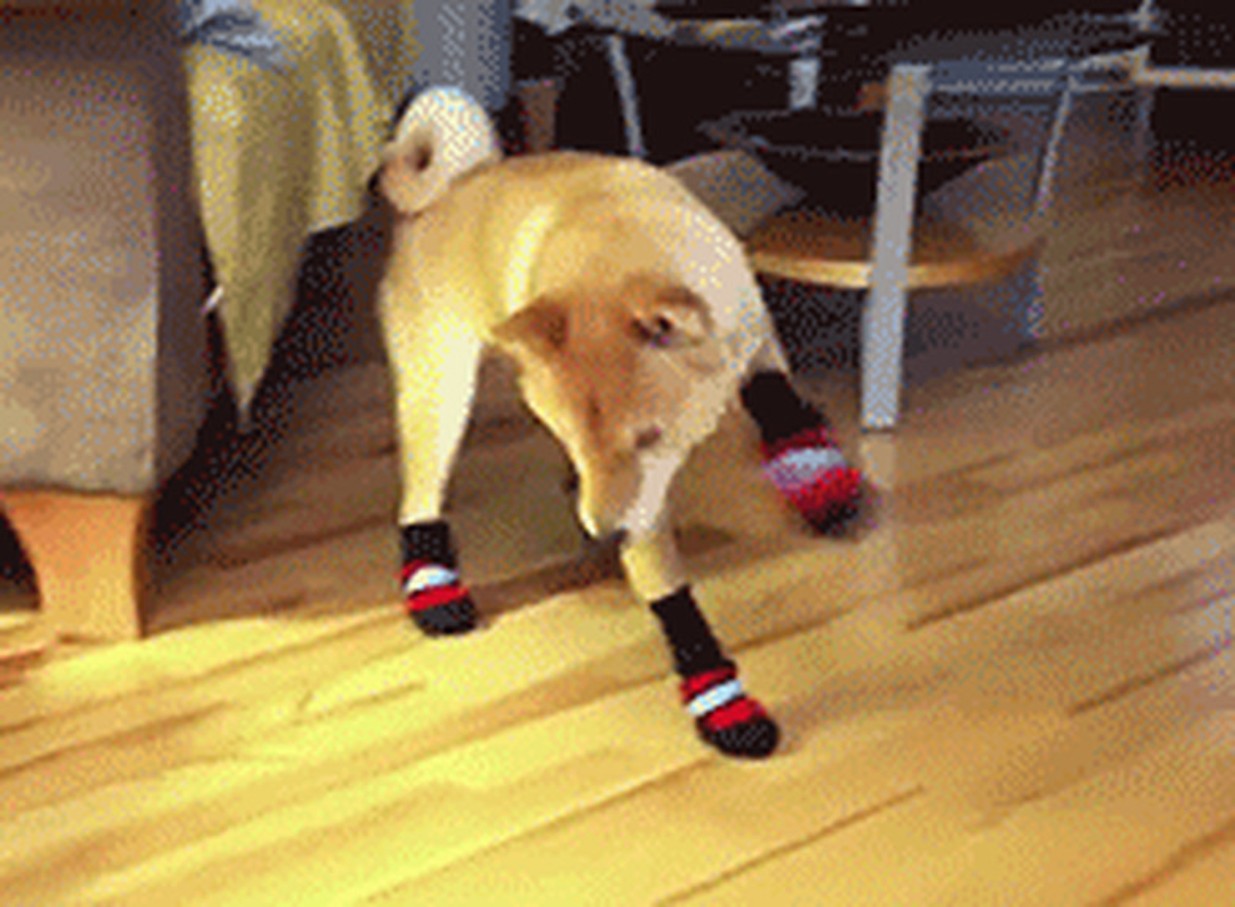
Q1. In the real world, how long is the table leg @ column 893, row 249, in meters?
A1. 0.35

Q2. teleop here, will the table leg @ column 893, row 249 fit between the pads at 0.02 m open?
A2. no

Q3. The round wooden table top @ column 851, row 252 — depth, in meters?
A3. 2.01

